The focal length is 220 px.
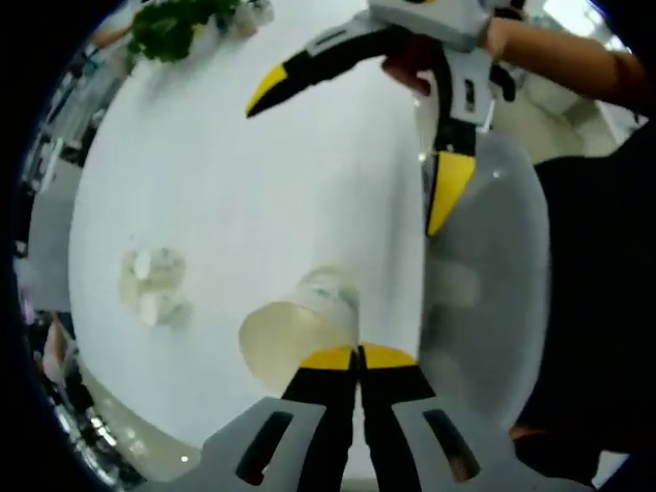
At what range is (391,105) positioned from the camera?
330 millimetres

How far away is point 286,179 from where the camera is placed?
327mm

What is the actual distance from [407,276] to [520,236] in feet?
0.568

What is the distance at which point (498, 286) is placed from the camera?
0.760 ft

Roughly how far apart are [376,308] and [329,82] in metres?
0.415

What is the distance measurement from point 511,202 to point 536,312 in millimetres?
146

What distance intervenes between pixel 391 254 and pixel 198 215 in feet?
1.059

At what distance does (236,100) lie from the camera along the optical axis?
0.353m

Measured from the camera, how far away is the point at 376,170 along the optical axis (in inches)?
12.60

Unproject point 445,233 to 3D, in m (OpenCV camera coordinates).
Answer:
(0.191, -0.021, 0.327)

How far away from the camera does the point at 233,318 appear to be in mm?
313

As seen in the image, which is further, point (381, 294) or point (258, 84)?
point (258, 84)

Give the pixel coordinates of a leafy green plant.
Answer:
(177, 26)

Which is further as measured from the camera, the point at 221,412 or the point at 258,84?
the point at 258,84

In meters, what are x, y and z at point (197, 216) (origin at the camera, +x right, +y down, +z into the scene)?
(-0.227, -0.051, 0.333)

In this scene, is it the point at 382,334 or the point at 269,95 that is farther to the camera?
the point at 382,334

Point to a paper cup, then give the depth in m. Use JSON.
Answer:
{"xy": [291, 334], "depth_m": 0.100}

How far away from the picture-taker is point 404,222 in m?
0.310

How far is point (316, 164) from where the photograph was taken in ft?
1.072
